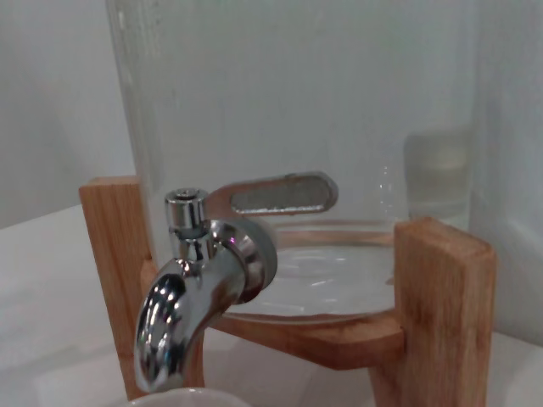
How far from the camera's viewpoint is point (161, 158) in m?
0.197

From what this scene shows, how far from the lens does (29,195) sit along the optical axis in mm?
867

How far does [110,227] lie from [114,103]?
15.61 inches

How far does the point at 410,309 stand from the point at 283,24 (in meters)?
0.108

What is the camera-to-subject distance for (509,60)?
0.302 meters

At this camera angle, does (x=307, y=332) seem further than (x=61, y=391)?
No

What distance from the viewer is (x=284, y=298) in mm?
207

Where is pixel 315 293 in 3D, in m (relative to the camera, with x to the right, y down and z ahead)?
(0.015, 0.036, 0.209)

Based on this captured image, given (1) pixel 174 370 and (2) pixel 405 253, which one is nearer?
(1) pixel 174 370

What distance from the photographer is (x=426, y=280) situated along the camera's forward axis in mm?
173

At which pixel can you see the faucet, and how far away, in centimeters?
(191,281), 16.4 centimeters

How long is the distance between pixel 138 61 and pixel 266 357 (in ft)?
0.757

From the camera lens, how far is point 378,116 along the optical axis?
191mm

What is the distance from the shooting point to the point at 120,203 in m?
0.254

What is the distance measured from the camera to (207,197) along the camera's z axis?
158 mm

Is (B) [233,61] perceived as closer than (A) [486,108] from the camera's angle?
Yes

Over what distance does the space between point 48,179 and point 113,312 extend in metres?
0.596

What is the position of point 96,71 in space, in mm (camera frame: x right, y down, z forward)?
(-215, -160, 616)
